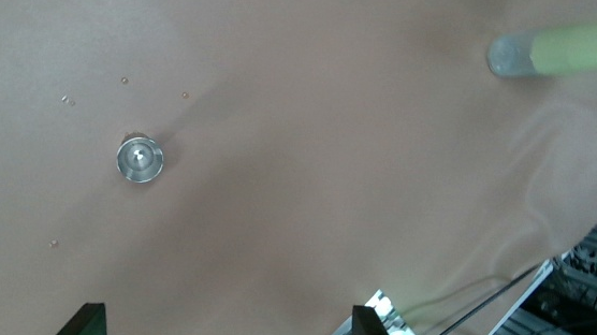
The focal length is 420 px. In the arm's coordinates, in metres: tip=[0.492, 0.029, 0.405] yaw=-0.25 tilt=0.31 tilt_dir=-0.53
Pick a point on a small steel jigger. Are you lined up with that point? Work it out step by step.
Small steel jigger: at (141, 159)
Spot straight below the gripper: (159, 151)
Error right in the picture: about -0.026 m
Error up in the picture: about 0.012 m
Picture right, in the arm's axes = (cos(yaw), sin(yaw)) = (cos(-0.25), sin(-0.25)) = (0.969, -0.247)
Picture up, in the arm's axes = (-sin(yaw), cos(yaw)) = (0.247, 0.969)
Move = error right * picture right + error up * picture up = -0.026 * (0.969, -0.247) + 0.012 * (0.247, 0.969) = (-0.022, 0.018) m
New position = tip + move = (0.492, 0.029) + (-0.022, 0.018) = (0.470, 0.047) m
Distance to move = sqrt((-0.022)^2 + 0.018^2) = 0.028 m
Lined up (within 0.02 m)? 0.028 >= 0.02, so no
